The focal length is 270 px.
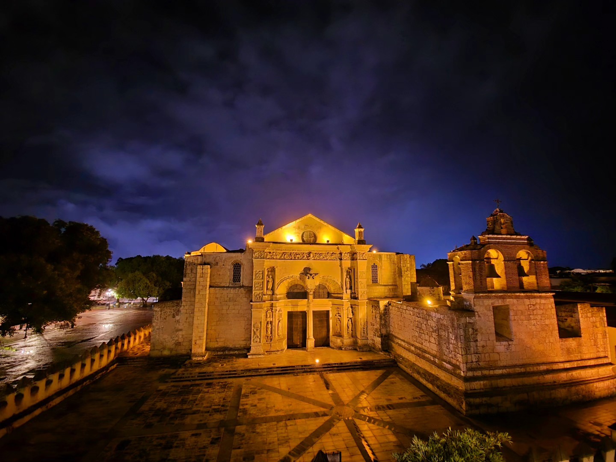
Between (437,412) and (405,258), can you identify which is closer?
(437,412)

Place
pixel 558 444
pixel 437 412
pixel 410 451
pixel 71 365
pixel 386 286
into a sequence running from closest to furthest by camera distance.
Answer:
1. pixel 410 451
2. pixel 558 444
3. pixel 437 412
4. pixel 71 365
5. pixel 386 286

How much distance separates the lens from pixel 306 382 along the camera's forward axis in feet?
49.1

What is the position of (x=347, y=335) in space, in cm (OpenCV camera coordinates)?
(298, 792, 2022)

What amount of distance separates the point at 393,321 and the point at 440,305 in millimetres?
3348

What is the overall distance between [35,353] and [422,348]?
28.2 m

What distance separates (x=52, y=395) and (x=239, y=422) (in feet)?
30.0

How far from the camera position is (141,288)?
4381 centimetres

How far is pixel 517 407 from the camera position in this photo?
38.7 feet

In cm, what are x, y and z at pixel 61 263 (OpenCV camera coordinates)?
(-1527, 200, 1648)

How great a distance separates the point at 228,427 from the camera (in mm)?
10664

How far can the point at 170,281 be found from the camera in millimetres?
47125

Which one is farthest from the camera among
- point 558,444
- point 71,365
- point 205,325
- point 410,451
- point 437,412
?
point 205,325

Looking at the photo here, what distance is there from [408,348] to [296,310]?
861 cm

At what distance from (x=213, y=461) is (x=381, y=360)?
1192 cm

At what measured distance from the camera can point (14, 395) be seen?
10.5 meters

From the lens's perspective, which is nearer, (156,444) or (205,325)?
(156,444)

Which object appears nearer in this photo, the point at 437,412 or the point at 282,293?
the point at 437,412

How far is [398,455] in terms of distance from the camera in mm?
6172

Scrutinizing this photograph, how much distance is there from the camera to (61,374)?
1299 cm

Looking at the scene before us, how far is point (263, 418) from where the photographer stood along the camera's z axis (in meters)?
11.3

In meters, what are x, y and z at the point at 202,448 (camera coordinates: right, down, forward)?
(-3.74, 7.70, 9.39)

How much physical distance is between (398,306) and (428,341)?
354cm
